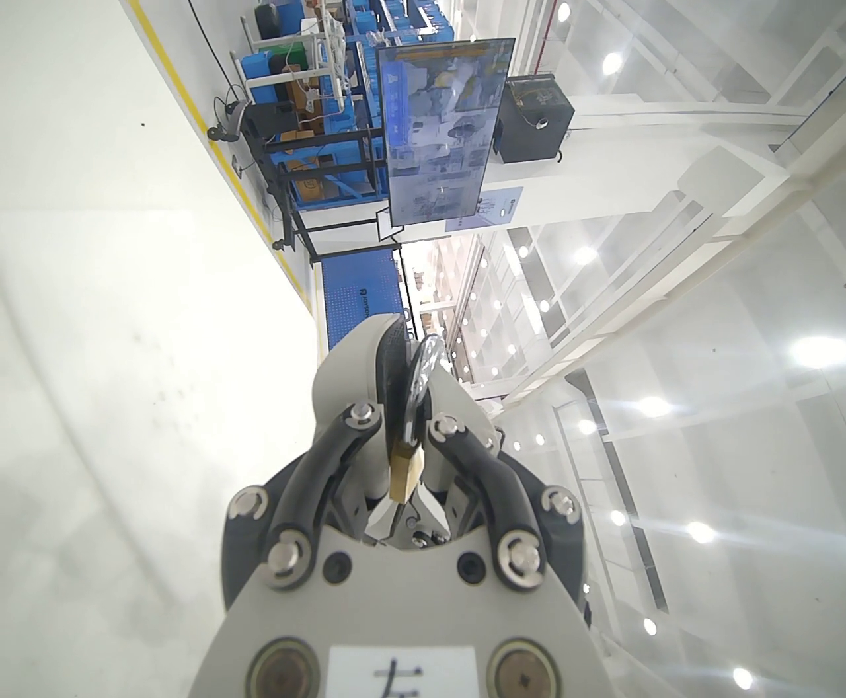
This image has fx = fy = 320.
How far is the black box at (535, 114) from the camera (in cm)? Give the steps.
Physical span ≈ 81.1 cm
Opposite edges: (524, 162), (545, 74)
Span in the image = √((545 − 524)² + (162 − 74)²) = 90 px
Depth = focal length × physical span ÷ span in the image = 320 × 81.1 ÷ 90 = 288.4 cm
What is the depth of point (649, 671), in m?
3.65
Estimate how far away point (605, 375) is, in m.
4.56
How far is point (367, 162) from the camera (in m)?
2.36
